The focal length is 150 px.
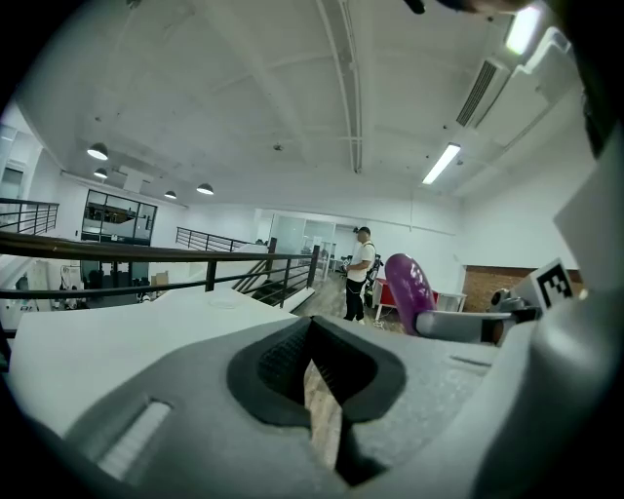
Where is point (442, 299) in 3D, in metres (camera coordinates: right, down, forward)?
(3.496, 1.410, 3.056)

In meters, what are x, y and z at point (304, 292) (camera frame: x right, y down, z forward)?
(-0.171, 1.109, 3.471)

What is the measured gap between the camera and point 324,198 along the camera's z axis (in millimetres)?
3996

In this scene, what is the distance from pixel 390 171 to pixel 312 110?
8.211 ft

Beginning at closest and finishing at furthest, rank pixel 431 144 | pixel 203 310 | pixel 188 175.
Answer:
1. pixel 203 310
2. pixel 431 144
3. pixel 188 175

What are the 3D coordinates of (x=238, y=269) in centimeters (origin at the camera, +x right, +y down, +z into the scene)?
(-178.0, 54.0, 333.4)

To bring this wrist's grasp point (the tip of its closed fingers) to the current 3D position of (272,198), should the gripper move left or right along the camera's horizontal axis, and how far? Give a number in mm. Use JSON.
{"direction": "left", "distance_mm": 1236}

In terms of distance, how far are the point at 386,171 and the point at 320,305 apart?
385.1 cm

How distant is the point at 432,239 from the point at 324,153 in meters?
3.64

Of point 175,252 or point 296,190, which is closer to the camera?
point 175,252

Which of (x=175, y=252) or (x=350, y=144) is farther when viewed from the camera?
(x=350, y=144)

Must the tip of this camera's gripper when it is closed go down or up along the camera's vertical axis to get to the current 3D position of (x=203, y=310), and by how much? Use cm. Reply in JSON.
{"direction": "down", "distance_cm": 28.7}

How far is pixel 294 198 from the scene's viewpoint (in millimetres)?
4212

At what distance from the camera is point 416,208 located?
333.2cm

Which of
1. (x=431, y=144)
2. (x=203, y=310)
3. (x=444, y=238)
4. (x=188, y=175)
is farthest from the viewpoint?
(x=188, y=175)

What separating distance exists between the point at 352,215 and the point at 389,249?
1.31 m

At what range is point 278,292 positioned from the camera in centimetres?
219.2

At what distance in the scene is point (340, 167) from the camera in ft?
12.67

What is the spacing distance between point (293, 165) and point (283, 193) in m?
0.95

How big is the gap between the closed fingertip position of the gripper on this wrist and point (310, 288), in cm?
398.5

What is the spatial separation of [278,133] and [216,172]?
333.2cm

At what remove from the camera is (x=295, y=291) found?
3.31m

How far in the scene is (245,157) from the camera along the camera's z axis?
3.89 metres

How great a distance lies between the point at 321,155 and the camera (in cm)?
359.7

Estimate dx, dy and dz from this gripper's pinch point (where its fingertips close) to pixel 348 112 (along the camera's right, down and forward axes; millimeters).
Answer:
(604, -2301, 1789)

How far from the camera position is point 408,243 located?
11.212 ft

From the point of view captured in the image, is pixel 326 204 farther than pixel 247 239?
No
